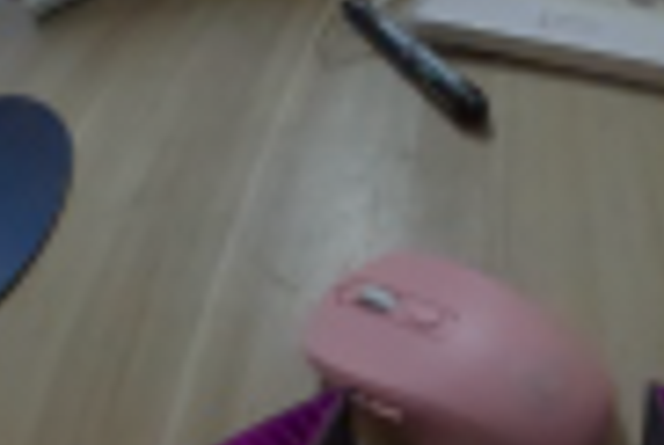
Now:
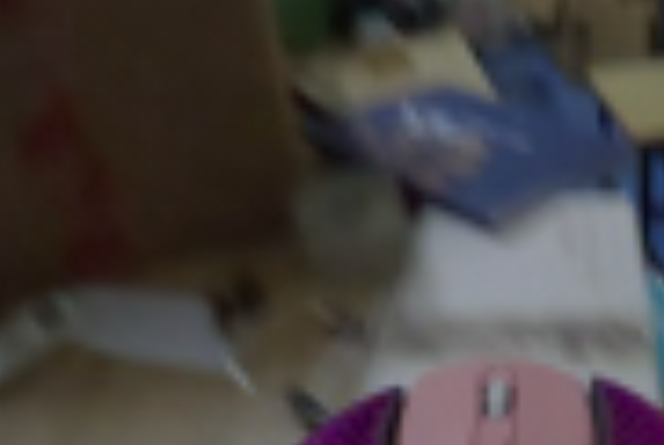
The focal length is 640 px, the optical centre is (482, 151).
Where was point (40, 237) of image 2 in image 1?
out of view
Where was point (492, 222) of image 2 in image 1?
out of view
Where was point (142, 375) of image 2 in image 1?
out of view
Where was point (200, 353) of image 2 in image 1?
out of view
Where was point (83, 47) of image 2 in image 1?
out of view
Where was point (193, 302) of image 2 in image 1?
out of view
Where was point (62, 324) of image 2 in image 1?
out of view
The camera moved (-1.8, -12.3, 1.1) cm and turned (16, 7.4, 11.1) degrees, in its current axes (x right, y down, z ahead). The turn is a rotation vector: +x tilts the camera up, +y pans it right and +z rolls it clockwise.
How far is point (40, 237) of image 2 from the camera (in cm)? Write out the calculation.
In image 1: out of view, so can't triangulate
Estimated depth ≈ 49.3 cm
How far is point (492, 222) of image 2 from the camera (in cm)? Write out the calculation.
In image 1: out of view, so can't triangulate
Estimated depth ≈ 50.8 cm
